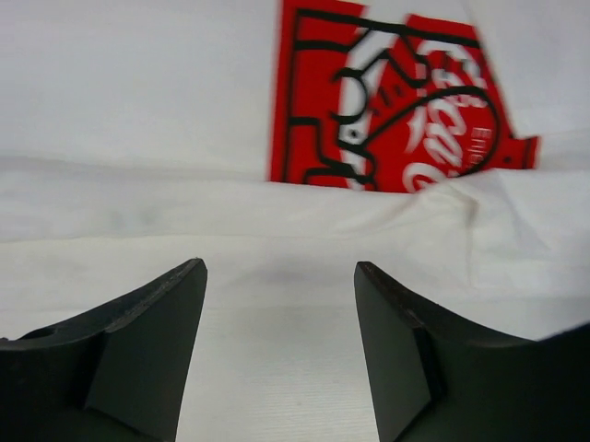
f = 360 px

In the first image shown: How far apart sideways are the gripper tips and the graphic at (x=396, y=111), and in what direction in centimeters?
right 9.2 centimeters
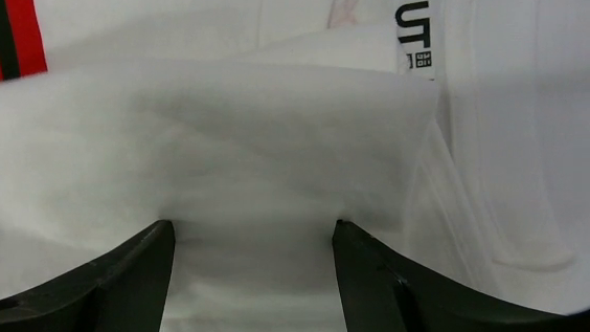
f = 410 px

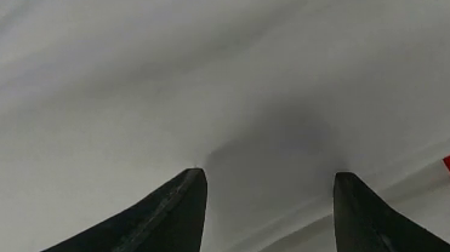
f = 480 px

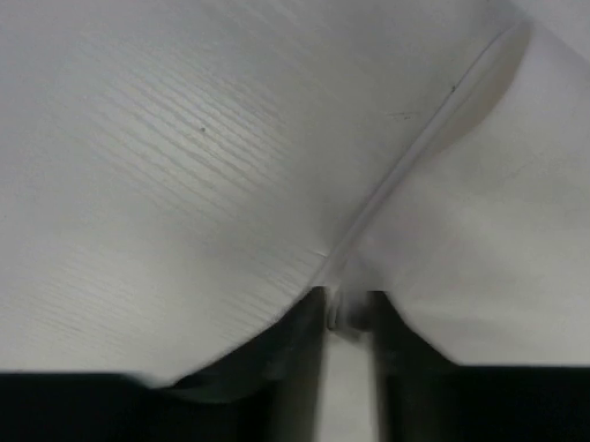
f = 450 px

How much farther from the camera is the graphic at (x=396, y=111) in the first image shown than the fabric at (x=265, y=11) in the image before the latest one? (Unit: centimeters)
16.1 centimeters
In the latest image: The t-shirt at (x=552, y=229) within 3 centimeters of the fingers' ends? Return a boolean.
false
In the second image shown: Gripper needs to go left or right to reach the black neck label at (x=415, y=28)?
right
